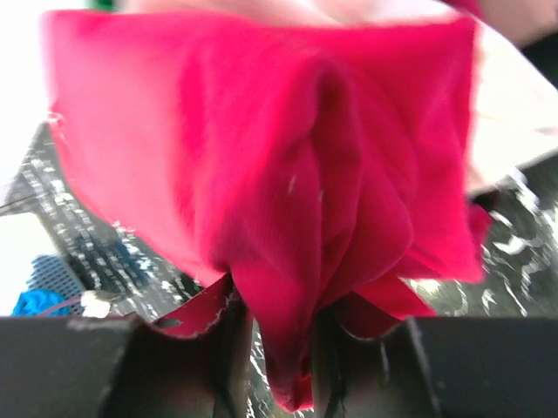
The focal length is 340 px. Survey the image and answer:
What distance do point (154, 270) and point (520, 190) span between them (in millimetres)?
498

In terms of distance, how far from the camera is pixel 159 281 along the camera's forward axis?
554 mm

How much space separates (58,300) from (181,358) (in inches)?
31.71

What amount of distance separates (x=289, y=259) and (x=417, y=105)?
7.4cm

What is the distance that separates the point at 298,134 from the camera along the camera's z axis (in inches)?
3.37

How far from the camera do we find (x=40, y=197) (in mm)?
690

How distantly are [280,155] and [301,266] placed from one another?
0.028m

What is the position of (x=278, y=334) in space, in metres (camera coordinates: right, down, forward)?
(-0.001, 0.033, 0.091)

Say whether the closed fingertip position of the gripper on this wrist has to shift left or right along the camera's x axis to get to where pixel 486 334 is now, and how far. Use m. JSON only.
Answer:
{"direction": "right", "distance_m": 0.022}

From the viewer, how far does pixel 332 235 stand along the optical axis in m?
0.090

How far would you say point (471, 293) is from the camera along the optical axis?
253 millimetres

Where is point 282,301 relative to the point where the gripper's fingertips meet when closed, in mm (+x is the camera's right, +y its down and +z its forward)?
(2, 4, -61)

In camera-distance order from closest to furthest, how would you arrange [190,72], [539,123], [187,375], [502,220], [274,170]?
[187,375] → [274,170] → [190,72] → [539,123] → [502,220]

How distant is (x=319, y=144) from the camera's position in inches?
3.53

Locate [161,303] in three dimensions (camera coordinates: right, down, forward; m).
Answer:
(-0.209, 0.158, 0.590)

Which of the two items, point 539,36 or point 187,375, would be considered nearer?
point 187,375

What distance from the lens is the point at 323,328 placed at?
79 millimetres

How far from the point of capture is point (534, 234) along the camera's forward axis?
210 mm

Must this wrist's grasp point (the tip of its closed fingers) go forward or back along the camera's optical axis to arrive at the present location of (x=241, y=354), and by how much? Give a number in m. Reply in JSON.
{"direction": "back", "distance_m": 0.053}

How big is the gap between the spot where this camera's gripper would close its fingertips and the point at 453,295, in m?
0.181

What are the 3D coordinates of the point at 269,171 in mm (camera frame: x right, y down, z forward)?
(-3, -10, 84)

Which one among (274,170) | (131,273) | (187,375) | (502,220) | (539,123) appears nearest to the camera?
(187,375)

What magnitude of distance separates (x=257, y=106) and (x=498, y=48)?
106 millimetres

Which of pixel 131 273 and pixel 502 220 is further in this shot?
pixel 131 273

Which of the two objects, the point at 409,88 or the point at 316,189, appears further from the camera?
the point at 409,88

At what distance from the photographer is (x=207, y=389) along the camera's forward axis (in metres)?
0.062

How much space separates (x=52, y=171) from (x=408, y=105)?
2.149ft
